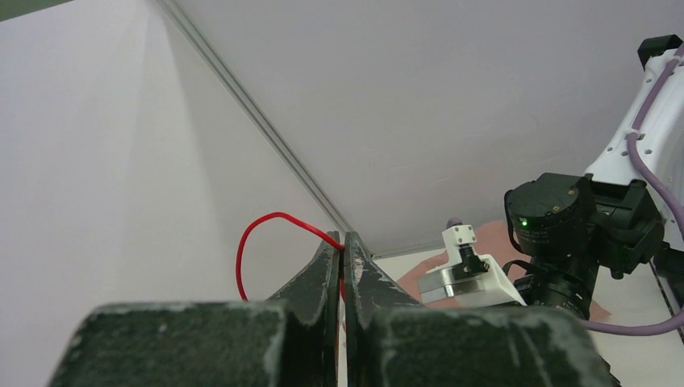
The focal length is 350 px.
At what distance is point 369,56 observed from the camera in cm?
76.9

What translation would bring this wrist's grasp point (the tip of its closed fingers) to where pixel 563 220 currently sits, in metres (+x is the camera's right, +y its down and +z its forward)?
(0.180, 0.003, 0.136)

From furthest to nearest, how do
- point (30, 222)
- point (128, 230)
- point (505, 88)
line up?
point (505, 88)
point (128, 230)
point (30, 222)

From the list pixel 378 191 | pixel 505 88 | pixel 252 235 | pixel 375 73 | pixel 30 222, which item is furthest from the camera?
pixel 378 191

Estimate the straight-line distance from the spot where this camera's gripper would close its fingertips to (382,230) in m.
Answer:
0.972

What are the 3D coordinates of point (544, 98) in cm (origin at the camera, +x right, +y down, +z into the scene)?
(40.9, -20.0, 71.9)

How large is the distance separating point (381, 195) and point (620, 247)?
0.723 meters

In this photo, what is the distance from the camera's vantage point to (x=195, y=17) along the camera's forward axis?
2.714 ft

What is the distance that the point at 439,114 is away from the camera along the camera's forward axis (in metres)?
0.808

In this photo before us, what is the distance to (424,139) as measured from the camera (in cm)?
86.0

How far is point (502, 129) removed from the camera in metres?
0.787

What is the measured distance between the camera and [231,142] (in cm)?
87.4

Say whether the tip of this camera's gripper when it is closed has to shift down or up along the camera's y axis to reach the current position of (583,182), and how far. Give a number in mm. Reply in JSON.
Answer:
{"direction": "up", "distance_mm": 29}

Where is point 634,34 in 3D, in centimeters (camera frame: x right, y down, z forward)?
(50.6, -28.3, 60.8)

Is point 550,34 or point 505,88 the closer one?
point 550,34

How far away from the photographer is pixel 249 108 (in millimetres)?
940

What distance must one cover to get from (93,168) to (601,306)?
95.4 cm

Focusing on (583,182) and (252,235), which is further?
(252,235)

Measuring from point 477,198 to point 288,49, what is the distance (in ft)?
1.998

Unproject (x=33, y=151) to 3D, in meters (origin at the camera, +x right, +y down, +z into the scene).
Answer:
(-0.505, -0.070, 0.554)

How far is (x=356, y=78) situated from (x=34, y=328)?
732mm

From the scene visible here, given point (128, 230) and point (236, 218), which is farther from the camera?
point (236, 218)

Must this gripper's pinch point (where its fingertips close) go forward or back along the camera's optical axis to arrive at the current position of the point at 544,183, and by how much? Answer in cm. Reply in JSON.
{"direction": "forward", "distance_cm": 16.1}

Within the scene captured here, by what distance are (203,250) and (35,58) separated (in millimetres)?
443

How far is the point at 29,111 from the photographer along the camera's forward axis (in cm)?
56.2

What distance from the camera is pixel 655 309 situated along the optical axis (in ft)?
1.926

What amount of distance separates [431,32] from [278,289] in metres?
0.677
